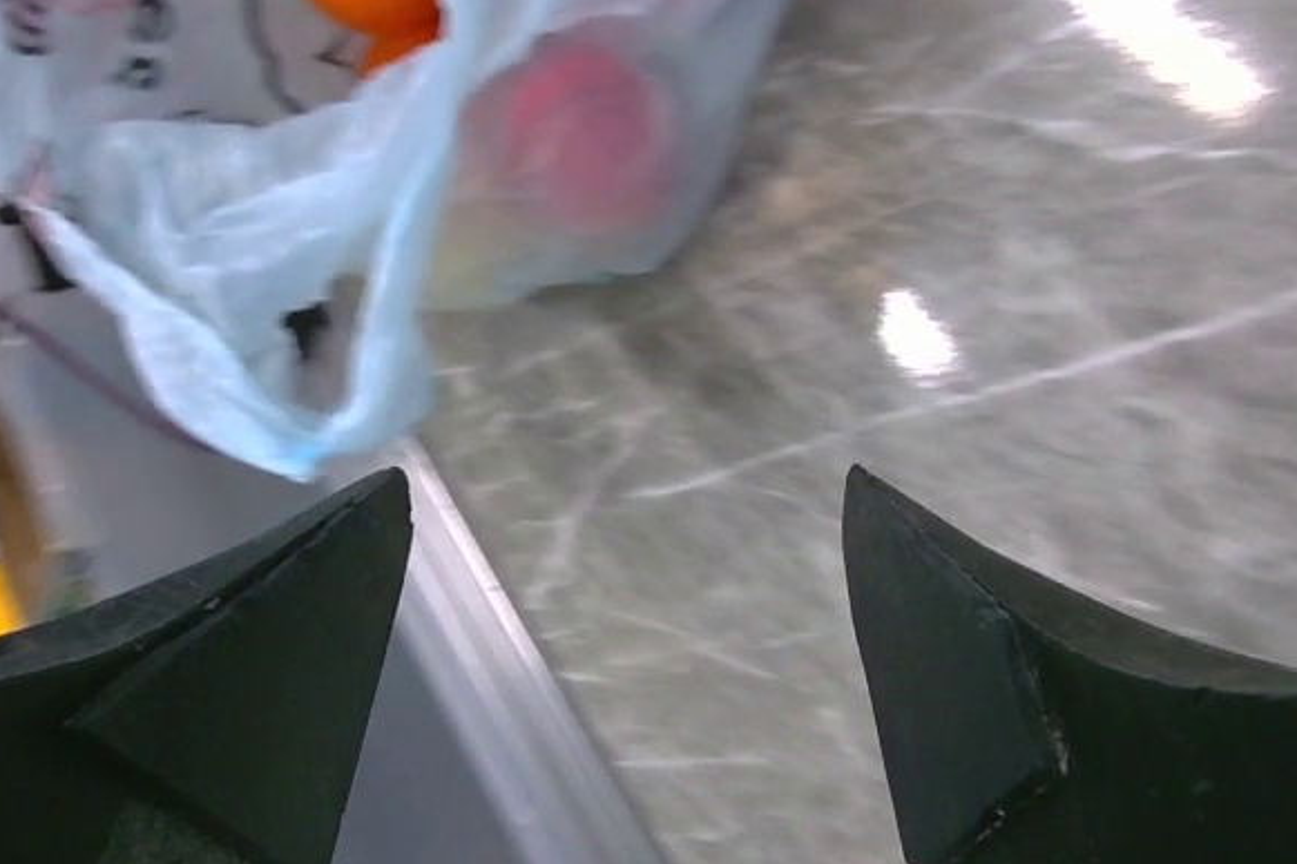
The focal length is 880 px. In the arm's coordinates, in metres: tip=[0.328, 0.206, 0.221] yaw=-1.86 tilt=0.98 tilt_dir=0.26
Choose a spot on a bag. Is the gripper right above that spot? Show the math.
Bag: pixel (161, 97)
Going straight down, the gripper lands at: (1005, 393)
Offset right in the image ≈ -0.301 m
Offset up in the image ≈ 0.119 m
Image right, in the arm's axes = (cos(yaw), sin(yaw)) = (cos(-1.86), sin(-1.86)) = (-0.285, -0.958)
Image up, in the arm's axes = (-sin(yaw), cos(yaw)) = (0.958, -0.285)
Move = offset right · image right + offset up · image up = -0.301 · (-0.285, -0.958) + 0.119 · (0.958, -0.285) = (0.200, 0.254) m
New position = tip + move = (0.328, 0.206) + (0.200, 0.254) = (0.528, 0.460) m
Length of the move = √(0.200² + 0.254²) = 0.323 m
Lined up (within 0.02 m)? 0.323 ≥ 0.02, so no
